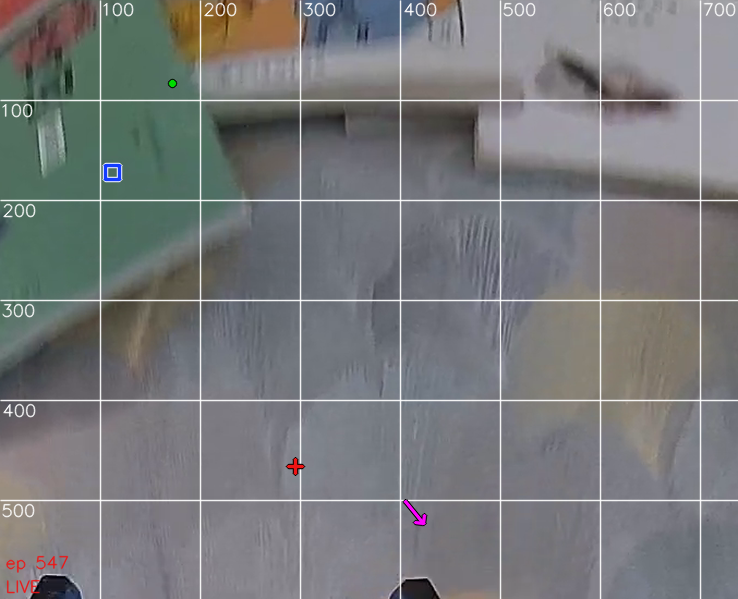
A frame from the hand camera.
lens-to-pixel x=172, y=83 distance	20.5 centimeters.
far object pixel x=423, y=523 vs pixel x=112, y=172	Pixel x=112, y=172.
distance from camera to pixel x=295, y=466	16.9 centimeters.
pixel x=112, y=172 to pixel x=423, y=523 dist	13.3 centimeters.
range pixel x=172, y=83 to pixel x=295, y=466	12.7 centimeters.
